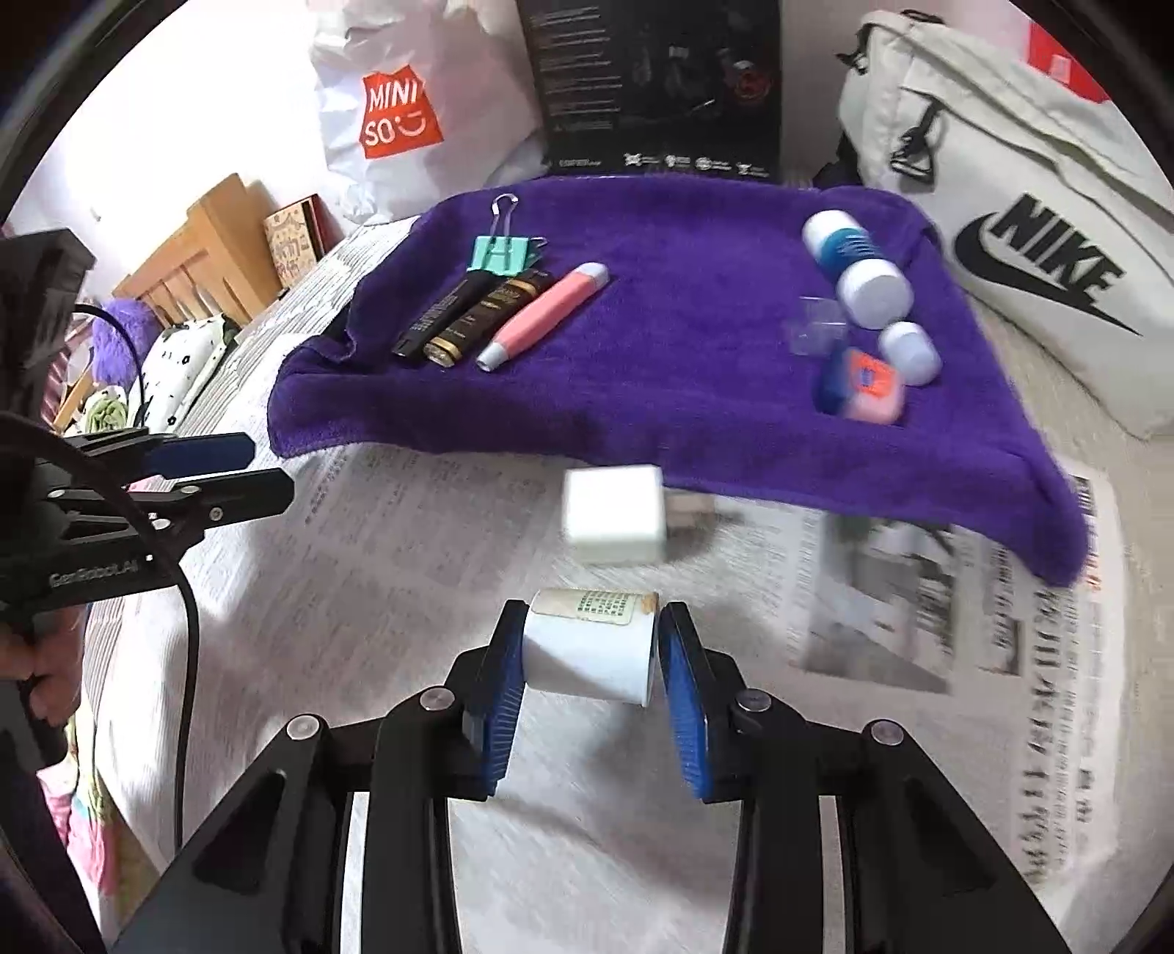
If a background remover erased everything farther away than the nearer of the mint binder clip and the small white-capped bottle @ <910, 354>, would the mint binder clip be erased?
Answer:
Yes.
To nest the white-and-blue bottle @ <853, 268> onto the gold-and-brown tube @ <488, 311>, which horizontal direction must the white-and-blue bottle @ <853, 268> move as the camera sees it: left or right?
Answer:
Left.
Relative to the small white-capped bottle @ <910, 354>, does the mint binder clip belong to the background or the foreground of the shot?
Answer:
The background.
Measuring x from the photo's centre, increasing to the left, is the small white-capped bottle @ <910, 354>'s horizontal error positive or negative?
Answer:
Negative.
For someone behind the camera facing the same way, is the white-and-blue bottle @ <853, 268> on their left-hand side?
Answer:
No.
If the mint binder clip and the small white-capped bottle @ <910, 354> got mixed up and traded places, where would the small white-capped bottle @ <910, 354> sit relative to the mint binder clip afterward, left or right?
Answer:
Left.
